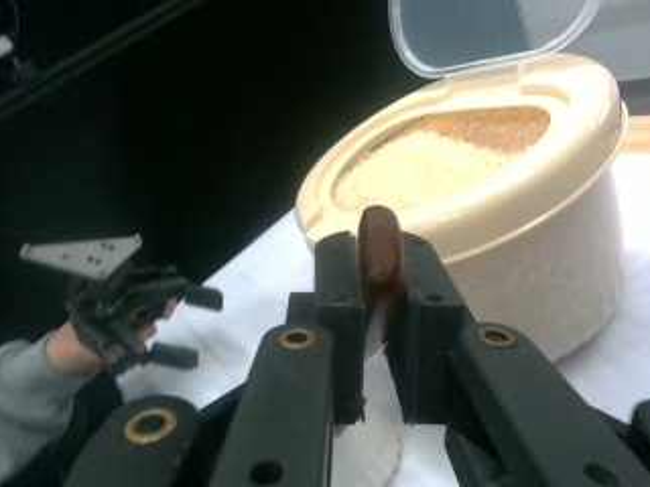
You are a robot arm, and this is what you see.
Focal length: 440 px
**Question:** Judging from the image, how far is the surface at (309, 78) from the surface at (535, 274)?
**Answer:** ~126.9 centimetres.

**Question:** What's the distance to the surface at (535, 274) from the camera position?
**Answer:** ~22.5 centimetres.

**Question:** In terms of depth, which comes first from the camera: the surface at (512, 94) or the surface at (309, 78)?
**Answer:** The surface at (512, 94).

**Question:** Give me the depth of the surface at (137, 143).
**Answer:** ~113.4 centimetres.

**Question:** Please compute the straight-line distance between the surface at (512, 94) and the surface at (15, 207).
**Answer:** ~111.8 centimetres.

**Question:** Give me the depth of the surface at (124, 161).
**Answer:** ~112.7 centimetres.

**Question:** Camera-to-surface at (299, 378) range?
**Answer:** ~6.2 centimetres.

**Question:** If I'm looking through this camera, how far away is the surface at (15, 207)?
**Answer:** ~101.9 centimetres.

